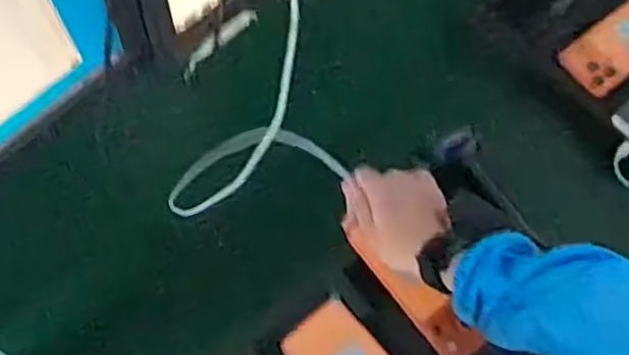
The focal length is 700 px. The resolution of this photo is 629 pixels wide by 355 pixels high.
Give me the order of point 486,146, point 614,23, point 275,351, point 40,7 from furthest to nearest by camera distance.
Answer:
point 614,23
point 486,146
point 275,351
point 40,7

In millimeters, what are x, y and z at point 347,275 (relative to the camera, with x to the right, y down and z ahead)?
(31, 97, 700)

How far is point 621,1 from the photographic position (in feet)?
3.22

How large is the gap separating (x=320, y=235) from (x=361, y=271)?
0.177 ft

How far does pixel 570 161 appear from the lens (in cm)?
86.5

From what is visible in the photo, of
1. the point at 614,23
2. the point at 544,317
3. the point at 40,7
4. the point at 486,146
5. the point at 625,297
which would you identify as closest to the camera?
the point at 40,7

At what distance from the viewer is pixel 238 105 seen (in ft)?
2.24

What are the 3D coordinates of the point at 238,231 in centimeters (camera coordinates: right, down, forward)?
(-7.7, 5.4, 70.1)

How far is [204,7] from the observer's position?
452 millimetres

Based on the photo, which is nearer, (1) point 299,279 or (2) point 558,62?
(1) point 299,279

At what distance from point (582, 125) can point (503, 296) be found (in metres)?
0.40

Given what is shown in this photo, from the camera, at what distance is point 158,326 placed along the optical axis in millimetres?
677

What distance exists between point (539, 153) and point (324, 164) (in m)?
0.30

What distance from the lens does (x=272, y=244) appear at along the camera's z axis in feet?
2.31

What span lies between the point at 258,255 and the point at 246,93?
16.1 centimetres

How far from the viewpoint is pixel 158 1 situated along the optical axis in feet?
1.34

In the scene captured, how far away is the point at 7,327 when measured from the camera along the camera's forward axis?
654 millimetres

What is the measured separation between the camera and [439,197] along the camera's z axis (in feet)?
2.29

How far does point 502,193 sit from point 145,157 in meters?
0.43

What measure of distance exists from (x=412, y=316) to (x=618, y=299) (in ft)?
0.75

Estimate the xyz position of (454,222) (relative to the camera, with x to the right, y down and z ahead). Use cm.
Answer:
(12.7, 4.2, 66.2)

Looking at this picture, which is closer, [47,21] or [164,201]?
[47,21]
